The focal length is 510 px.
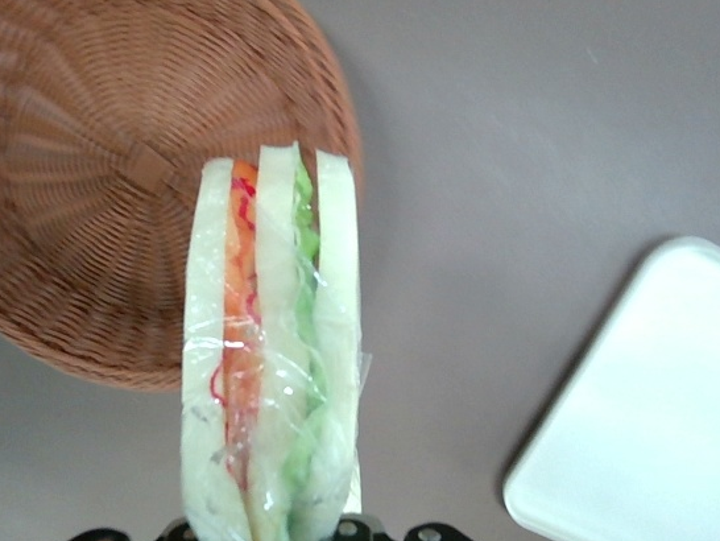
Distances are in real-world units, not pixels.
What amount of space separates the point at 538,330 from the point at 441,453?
0.130m

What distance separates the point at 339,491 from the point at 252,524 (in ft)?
0.061

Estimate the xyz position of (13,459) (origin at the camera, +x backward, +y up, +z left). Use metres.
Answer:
(-0.424, -0.162, 0.296)

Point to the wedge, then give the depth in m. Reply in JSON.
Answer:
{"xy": [272, 388], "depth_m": 0.104}

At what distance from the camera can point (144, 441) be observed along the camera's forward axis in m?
0.420

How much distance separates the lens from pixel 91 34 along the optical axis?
340mm

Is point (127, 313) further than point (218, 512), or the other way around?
point (127, 313)

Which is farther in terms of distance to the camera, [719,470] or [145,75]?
[719,470]

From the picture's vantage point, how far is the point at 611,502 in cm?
42.7

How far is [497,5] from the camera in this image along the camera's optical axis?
13.80 inches

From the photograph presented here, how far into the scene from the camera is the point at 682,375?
15.86 inches

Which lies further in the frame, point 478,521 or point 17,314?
point 478,521

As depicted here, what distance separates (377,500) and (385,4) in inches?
15.17

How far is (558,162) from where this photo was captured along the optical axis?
372 millimetres

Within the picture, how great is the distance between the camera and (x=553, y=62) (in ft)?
1.174

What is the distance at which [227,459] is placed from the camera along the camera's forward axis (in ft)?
0.330

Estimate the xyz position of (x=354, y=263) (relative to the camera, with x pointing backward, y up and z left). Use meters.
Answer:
(-0.117, 0.002, 0.001)

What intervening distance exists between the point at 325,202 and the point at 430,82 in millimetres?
270
